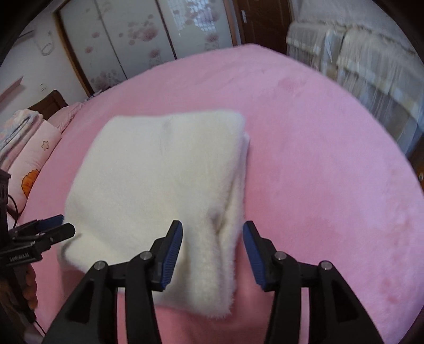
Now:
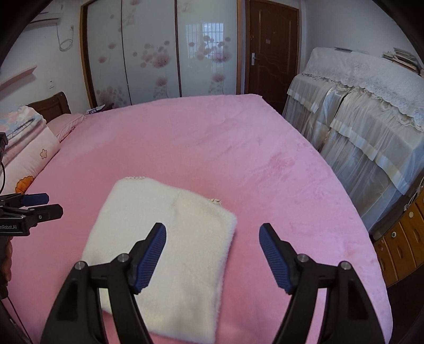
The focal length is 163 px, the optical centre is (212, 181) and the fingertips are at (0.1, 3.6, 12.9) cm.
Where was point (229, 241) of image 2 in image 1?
[245, 153]
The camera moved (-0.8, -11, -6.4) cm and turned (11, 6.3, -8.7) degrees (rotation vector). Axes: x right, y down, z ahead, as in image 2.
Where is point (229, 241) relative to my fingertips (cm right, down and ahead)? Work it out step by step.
Match in image 1: (245, 153)
Lens distortion: too large to triangulate
Estimated depth ≈ 27.3 cm
Right of the camera ≈ 3.1 cm
Down from the camera ≈ 10.7 cm
From the fingertips = (right, down, depth) - fingertips = (3.1, 10.7, 27.3) - (0.1, 3.6, 12.9) = (3.0, 7.1, 14.4) cm
Is that point where the fingertips would close? no
